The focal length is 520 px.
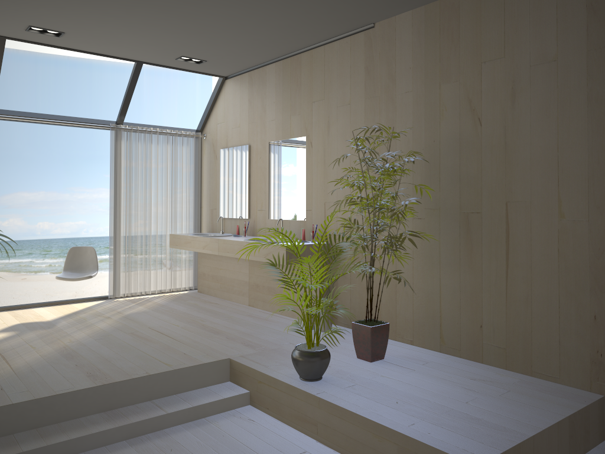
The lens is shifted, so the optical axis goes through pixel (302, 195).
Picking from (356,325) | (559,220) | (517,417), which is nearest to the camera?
(517,417)

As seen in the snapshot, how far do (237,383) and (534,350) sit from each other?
2.07 meters

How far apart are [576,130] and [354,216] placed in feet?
6.73

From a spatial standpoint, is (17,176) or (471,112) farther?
(17,176)

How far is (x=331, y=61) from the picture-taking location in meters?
5.07

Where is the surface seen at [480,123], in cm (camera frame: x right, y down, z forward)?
(130, -53, 381)

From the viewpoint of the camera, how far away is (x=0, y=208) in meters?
14.5

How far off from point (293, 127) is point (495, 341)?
2913 mm

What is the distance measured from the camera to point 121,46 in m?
5.34

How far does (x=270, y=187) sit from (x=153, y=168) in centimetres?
170

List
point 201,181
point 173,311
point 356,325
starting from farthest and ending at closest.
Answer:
1. point 201,181
2. point 173,311
3. point 356,325

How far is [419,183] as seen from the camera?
423cm

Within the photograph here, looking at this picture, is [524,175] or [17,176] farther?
[17,176]

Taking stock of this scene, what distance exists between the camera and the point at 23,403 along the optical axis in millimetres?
3013

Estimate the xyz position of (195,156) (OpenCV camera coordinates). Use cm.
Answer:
(-142, -52, 695)

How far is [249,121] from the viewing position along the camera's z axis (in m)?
6.18

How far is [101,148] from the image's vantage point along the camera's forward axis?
1586 cm

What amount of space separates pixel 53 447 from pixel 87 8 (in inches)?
129

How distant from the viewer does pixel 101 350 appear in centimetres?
409

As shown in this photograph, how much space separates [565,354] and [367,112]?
2.48 meters

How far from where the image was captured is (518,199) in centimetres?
358

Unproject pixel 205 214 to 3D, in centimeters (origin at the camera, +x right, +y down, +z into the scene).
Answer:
(-129, 26, 696)

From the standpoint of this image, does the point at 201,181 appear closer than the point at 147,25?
No
